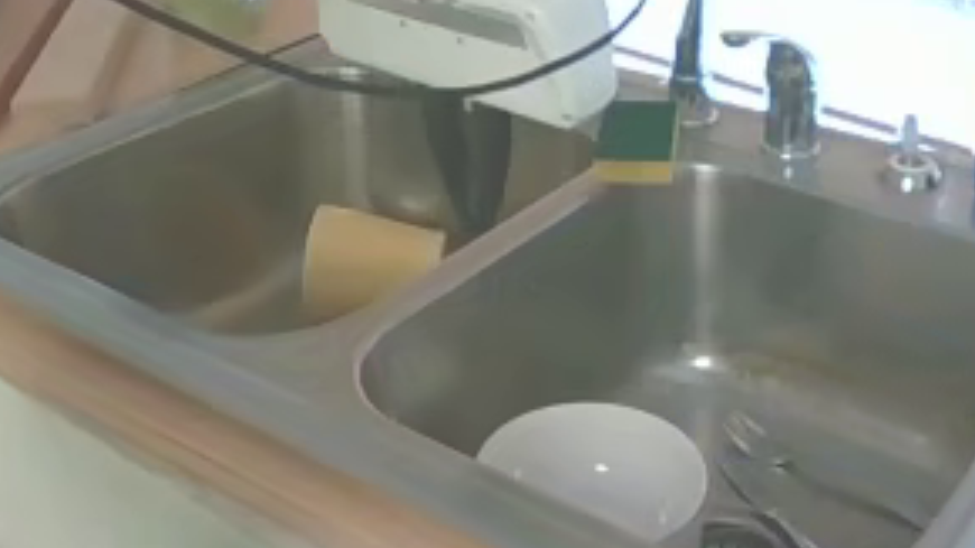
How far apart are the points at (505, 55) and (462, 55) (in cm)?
3.5
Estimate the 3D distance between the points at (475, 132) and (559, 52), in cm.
10.8
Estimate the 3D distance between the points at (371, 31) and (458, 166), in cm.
9.1
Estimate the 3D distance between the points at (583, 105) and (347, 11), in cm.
17.4
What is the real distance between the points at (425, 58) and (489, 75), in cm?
5.0
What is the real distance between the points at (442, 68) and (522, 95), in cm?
6.1
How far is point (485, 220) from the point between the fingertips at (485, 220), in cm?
1.3
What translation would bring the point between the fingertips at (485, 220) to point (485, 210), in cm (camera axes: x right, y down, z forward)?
0.2, -0.7, -1.7
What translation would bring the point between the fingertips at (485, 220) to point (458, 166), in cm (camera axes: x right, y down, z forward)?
-1.3, -3.3, -2.4
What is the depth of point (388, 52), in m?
0.751
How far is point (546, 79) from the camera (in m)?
0.673
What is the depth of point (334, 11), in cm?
76.9
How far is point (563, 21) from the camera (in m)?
0.654
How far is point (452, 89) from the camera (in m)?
0.741
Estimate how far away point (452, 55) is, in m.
0.715
